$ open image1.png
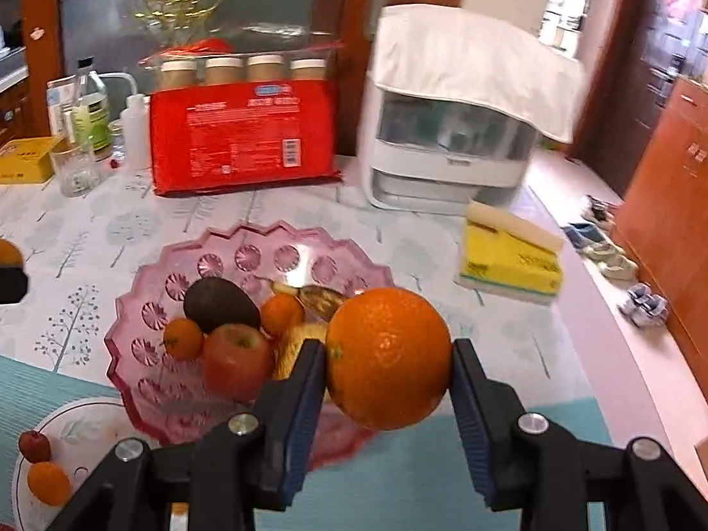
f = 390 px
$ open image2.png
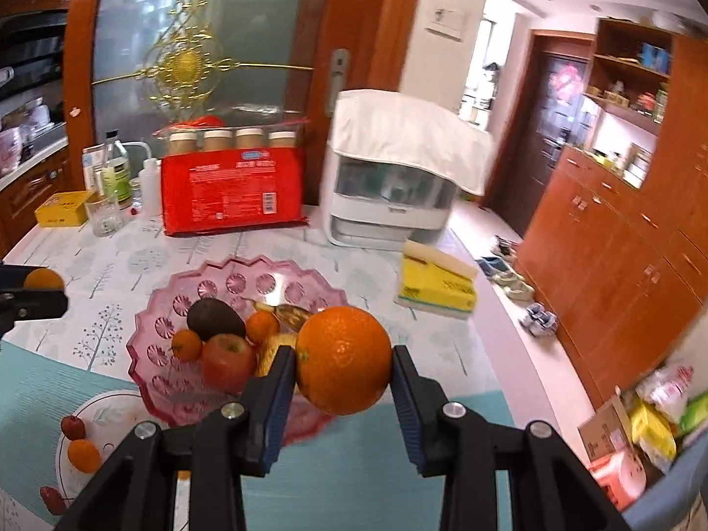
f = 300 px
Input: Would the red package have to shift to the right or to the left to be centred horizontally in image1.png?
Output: right
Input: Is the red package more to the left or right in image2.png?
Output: left
